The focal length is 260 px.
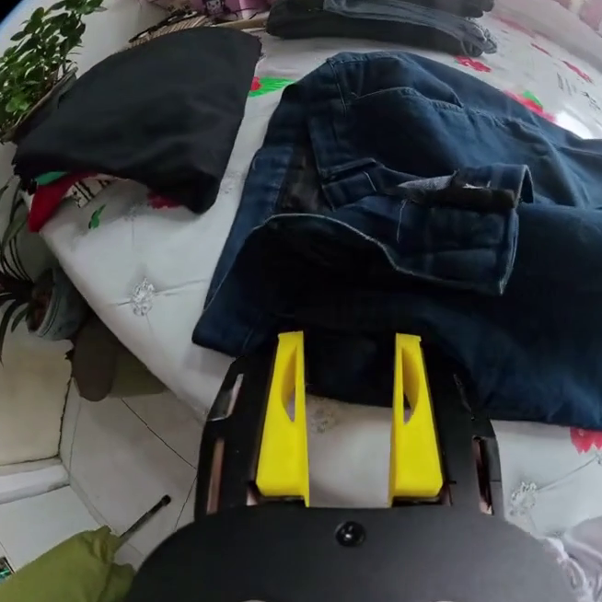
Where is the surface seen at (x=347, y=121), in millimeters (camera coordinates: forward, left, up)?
(206, -34, 164)

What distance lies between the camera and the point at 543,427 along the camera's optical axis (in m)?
0.121

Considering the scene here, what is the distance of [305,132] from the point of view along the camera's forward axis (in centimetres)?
22.3

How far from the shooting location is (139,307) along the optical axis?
21.3 cm

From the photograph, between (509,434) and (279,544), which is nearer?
(279,544)

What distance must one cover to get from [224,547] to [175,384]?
7.09 inches

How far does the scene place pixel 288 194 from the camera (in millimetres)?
211

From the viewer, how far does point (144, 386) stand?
0.867 m

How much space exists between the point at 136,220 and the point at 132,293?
0.083m

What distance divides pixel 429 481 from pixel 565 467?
0.201 metres

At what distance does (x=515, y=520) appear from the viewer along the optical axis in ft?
0.336

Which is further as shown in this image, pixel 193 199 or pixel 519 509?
pixel 193 199

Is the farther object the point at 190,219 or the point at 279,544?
the point at 190,219

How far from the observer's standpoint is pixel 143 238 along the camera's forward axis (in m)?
0.235

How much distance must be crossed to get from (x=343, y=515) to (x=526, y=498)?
0.198 m

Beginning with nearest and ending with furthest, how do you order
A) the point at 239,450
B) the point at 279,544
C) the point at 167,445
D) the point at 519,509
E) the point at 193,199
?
the point at 279,544
the point at 239,450
the point at 519,509
the point at 193,199
the point at 167,445

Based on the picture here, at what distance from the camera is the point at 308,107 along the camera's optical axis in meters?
0.222

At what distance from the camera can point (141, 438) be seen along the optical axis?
0.948m

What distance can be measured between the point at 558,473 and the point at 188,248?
367mm

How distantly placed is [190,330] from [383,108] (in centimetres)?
24.2

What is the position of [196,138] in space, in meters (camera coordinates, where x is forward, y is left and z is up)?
(0.214, 0.103, 0.152)

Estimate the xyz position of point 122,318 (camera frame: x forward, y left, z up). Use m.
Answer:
(0.217, 0.169, -0.012)

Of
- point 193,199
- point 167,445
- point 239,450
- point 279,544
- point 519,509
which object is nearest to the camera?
point 279,544
